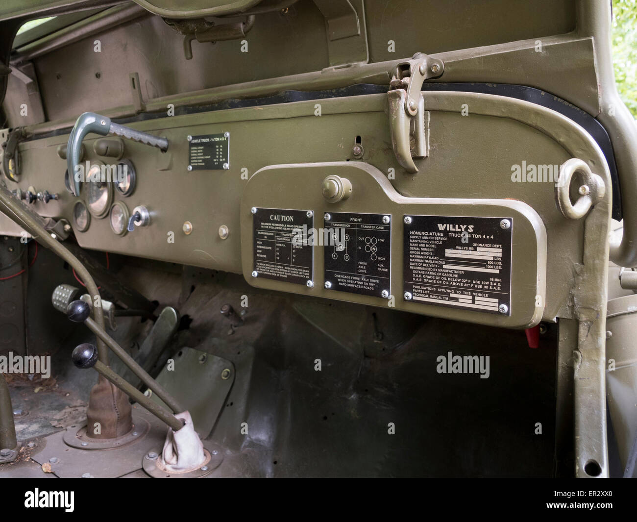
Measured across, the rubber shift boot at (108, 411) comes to 7.0 centimetres.
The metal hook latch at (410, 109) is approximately 4.3 centimetres in width.
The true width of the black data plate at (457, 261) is 12.2 centimetres.
